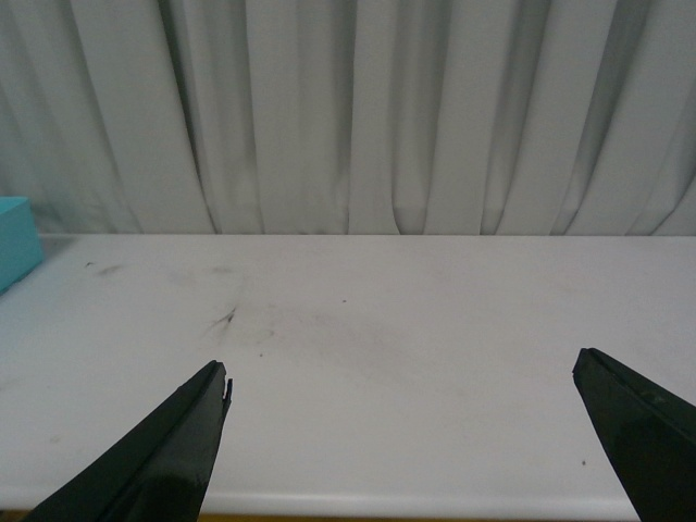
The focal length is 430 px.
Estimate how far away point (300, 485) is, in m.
0.349
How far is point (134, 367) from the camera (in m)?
0.470
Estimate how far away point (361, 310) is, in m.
0.551
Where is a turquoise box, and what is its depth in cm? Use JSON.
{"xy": [13, 261], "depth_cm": 59.6}
